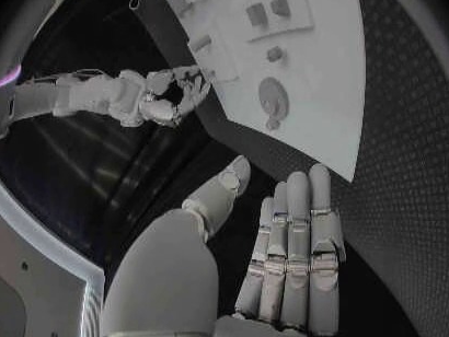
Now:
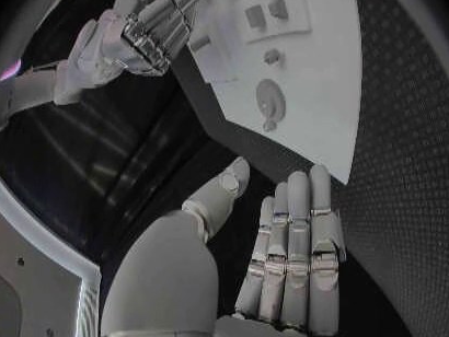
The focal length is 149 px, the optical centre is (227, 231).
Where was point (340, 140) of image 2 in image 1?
[344, 137]
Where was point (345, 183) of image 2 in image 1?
[350, 180]
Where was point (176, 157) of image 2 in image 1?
[178, 158]
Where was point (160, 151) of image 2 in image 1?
[162, 153]
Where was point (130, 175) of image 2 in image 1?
[133, 178]
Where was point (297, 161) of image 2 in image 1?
[301, 159]
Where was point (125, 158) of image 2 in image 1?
[127, 161]
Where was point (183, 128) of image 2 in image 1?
[185, 129]
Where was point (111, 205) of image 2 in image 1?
[114, 207]
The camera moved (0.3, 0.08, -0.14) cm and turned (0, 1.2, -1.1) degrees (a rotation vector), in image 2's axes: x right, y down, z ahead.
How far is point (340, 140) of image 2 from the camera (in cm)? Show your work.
Same point in image 1: (344, 137)
Lens distortion: too large to triangulate
Depth by eye ≈ 14.8 cm
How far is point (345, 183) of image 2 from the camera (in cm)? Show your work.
Same point in image 1: (350, 180)
Lens distortion: too large to triangulate
Depth by eye ≈ 18.0 cm
